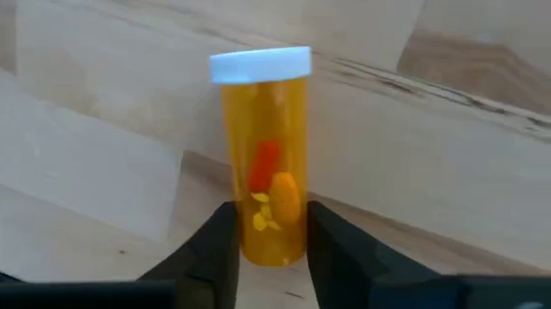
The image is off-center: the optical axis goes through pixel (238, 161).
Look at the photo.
Operator: in camera coordinates (x right, y down, z forward), what is the position of the orange medicine bottle? use m.
Robot: (0.005, -0.022, 0.082)
